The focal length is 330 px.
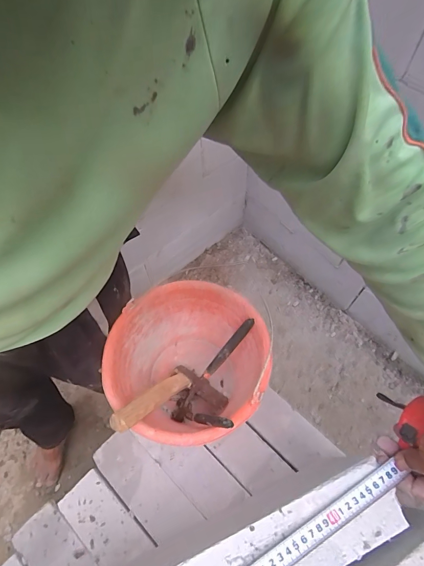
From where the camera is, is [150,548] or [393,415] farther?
[393,415]

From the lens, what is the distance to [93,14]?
6.78 inches

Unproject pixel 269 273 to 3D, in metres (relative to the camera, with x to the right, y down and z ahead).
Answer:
(0.237, -0.037, 1.374)

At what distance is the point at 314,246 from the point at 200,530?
93.8 cm

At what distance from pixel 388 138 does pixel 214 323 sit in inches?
16.33

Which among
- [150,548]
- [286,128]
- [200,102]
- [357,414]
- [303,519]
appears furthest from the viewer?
[357,414]

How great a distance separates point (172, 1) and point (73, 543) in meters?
0.656

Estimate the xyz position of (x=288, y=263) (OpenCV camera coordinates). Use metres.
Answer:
(0.312, -0.078, 1.366)

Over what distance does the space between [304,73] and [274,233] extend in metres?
1.088

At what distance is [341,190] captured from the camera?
0.283m

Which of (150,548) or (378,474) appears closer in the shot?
(378,474)

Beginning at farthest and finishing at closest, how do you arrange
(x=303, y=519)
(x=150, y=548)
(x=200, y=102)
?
(x=150, y=548), (x=303, y=519), (x=200, y=102)

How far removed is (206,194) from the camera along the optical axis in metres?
1.206

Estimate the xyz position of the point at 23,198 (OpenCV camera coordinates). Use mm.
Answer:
(-129, -58, 231)

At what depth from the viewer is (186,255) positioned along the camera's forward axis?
4.466 ft

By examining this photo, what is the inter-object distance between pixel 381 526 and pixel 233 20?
1.522ft

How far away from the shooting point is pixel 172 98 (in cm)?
22.1

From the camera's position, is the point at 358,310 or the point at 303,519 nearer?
the point at 303,519

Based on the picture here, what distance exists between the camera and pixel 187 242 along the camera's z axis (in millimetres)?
1321

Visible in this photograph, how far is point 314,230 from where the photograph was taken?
34.1 centimetres

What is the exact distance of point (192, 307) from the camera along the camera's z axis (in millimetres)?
586

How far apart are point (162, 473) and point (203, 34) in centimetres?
57.9

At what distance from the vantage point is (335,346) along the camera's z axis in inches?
47.97
